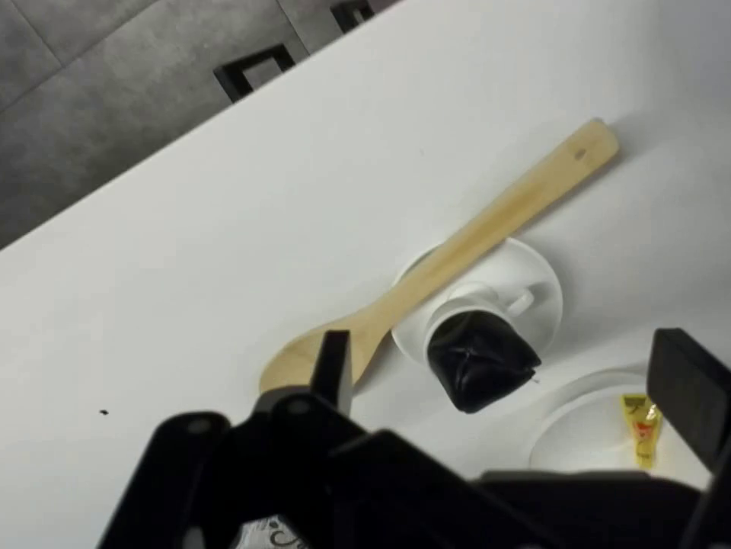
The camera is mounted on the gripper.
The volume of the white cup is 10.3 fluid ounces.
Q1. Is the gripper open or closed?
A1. It is open.

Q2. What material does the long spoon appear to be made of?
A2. Wood.

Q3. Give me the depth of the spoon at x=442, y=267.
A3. Approximately 0.362 metres.

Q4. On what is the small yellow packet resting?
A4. The small yellow packet is resting on a white plate.

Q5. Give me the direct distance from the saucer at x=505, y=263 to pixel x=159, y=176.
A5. Approximately 0.237 metres.

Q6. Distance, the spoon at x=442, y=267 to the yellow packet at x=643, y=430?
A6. Approximately 0.203 metres.

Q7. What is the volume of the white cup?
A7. 10.3 fluid ounces.

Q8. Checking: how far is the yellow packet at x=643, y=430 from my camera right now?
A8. Approximately 0.405 metres.

